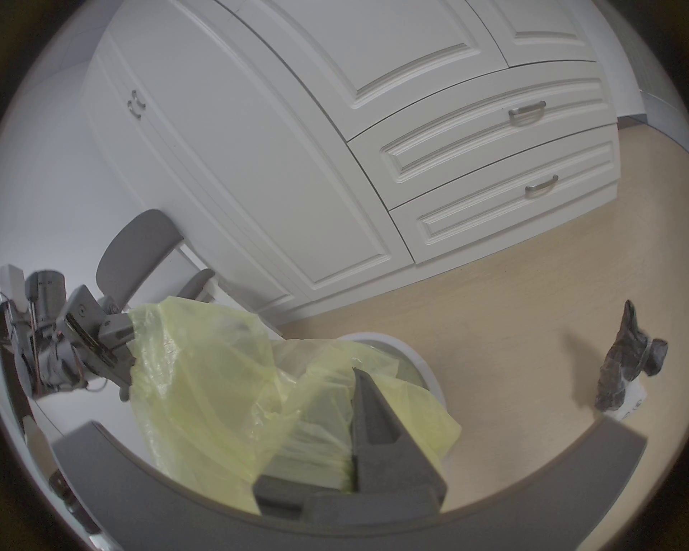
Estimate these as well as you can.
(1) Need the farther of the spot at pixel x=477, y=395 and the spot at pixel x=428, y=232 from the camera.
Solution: The spot at pixel x=428, y=232
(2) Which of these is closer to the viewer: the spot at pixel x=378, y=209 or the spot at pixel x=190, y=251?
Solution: The spot at pixel x=378, y=209
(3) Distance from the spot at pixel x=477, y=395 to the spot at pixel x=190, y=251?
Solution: Around 94.3 centimeters
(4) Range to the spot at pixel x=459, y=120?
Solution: Around 26.1 centimeters
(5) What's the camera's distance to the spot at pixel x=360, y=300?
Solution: Around 67.5 centimeters
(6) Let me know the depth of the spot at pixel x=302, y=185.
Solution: Around 41.4 centimeters
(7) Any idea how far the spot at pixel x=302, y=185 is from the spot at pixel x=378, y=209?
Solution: Around 19.2 centimeters
